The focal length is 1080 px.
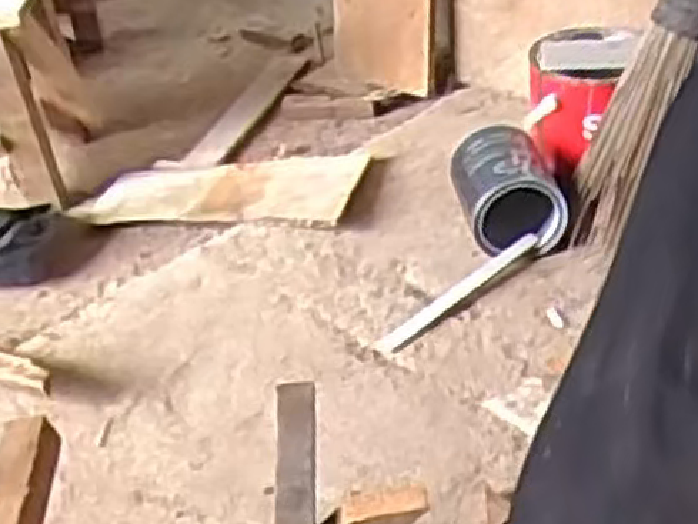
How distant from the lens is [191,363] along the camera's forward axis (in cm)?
114.3

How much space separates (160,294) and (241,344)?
5.58 inches

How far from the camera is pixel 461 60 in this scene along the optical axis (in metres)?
1.607

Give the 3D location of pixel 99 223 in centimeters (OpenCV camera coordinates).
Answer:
(-30.2, -4.5, 140.5)

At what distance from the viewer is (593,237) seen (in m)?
1.201

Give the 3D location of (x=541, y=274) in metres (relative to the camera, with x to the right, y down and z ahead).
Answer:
(0.214, 0.014, 1.190)

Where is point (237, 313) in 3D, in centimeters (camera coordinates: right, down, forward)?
(-11.7, 5.6, 119.5)

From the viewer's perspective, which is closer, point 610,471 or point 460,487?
point 610,471

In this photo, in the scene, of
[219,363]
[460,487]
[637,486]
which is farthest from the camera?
[219,363]

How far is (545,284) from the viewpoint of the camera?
46.46 inches

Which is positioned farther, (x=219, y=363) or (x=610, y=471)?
(x=219, y=363)

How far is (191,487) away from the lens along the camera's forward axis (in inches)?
39.12

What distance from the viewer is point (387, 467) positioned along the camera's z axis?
986mm

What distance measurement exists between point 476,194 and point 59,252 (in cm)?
49.8

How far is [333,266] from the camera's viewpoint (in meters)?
1.249

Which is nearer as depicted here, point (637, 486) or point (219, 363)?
point (637, 486)

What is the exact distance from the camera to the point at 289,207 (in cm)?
133.5

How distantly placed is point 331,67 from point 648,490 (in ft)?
4.356

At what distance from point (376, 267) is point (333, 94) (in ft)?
1.570

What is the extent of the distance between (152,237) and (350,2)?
0.474 metres

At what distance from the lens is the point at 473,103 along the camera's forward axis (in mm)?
1554

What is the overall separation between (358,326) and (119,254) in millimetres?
361

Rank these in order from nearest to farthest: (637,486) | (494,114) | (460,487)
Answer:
(637,486) → (460,487) → (494,114)
